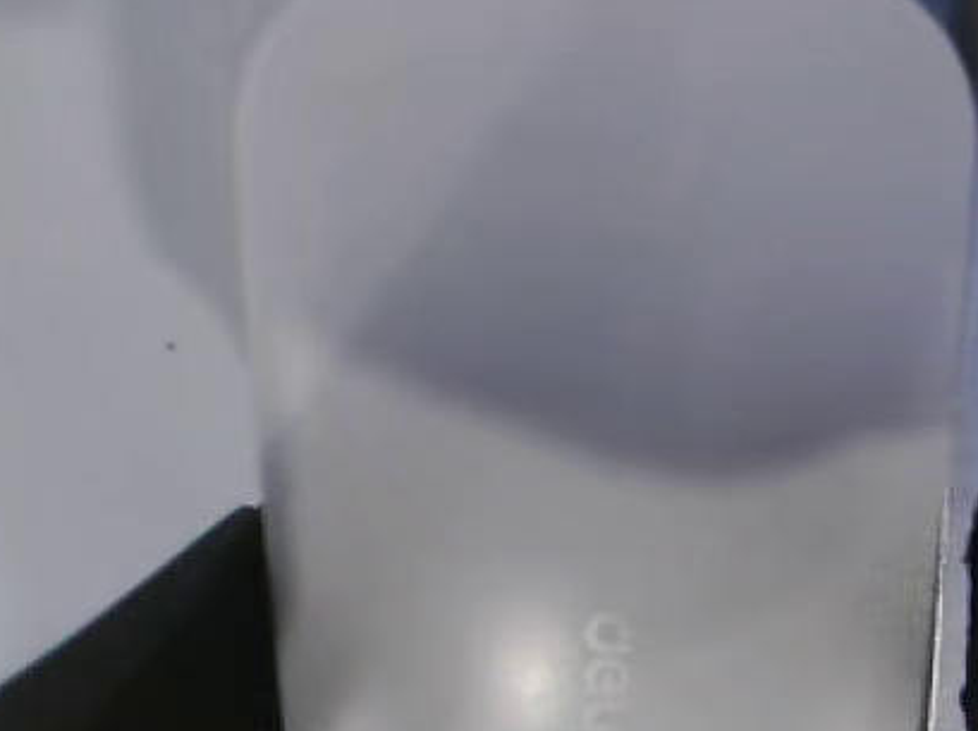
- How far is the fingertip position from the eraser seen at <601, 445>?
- The fingertips are 2.7cm from the eraser seen at <601, 445>.
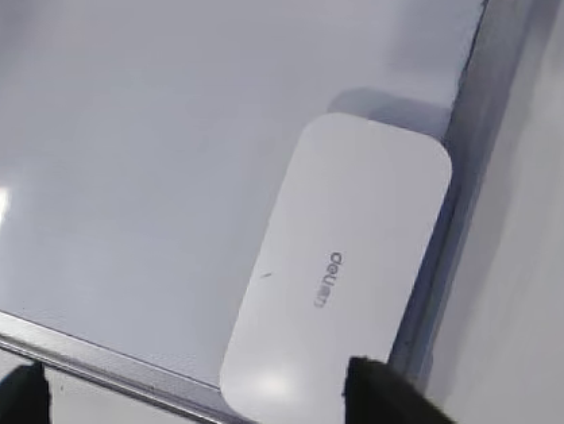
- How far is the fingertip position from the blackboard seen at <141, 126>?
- The fingertips are 21.9cm from the blackboard seen at <141, 126>.
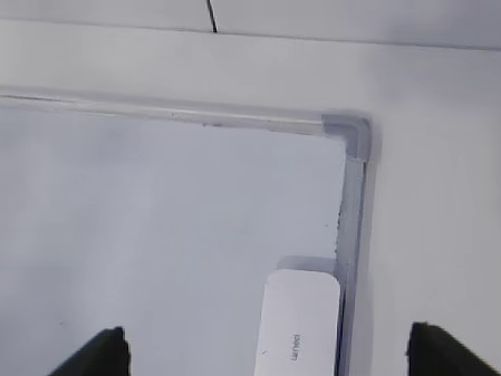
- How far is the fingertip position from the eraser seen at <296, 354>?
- The fingertips are 30.6cm from the eraser seen at <296, 354>.
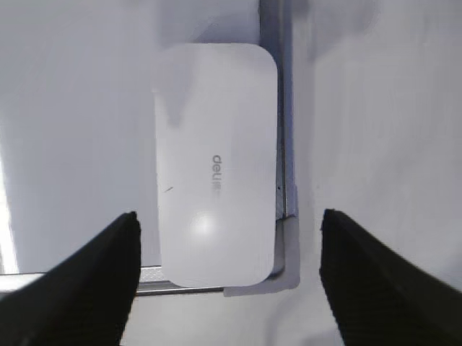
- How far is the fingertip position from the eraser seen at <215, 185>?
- The fingertips are 5.6cm from the eraser seen at <215, 185>.
